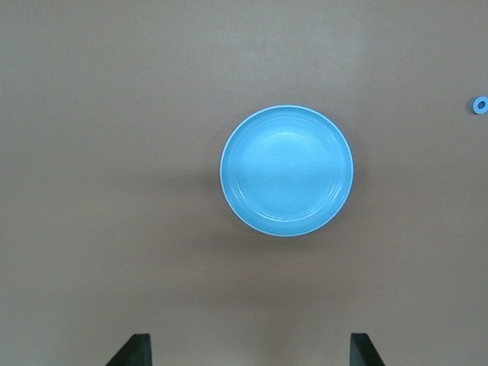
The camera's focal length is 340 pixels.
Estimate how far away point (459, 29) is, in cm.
46.5
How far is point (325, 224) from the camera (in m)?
0.55
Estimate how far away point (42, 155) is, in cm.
51.0
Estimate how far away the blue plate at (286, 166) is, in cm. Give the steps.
Actual size ≈ 19.6 cm
Edges: (220, 170), (352, 170)
Apparent size = 352 − 220 = 132 px
Distance from the camera = focal length × actual size ÷ apparent size = 340 × 19.6 ÷ 132 = 50.5 cm
